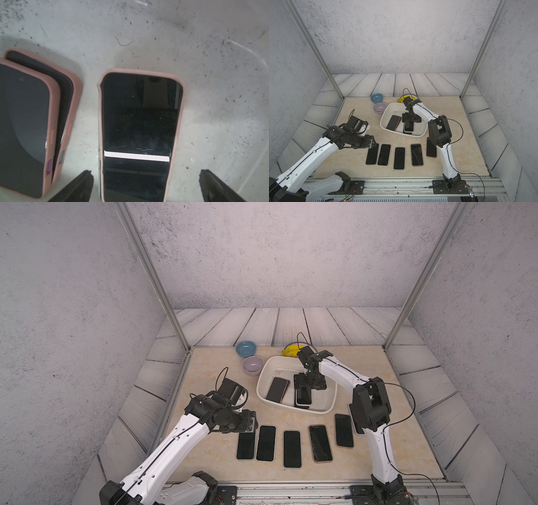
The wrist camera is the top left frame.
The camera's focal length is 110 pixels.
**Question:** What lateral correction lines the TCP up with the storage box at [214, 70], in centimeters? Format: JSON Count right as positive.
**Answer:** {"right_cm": 6.4}

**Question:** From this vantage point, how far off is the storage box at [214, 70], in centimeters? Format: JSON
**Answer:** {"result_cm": 10.9}

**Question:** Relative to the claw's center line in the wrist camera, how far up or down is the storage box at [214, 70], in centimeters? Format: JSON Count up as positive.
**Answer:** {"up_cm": 6.8}

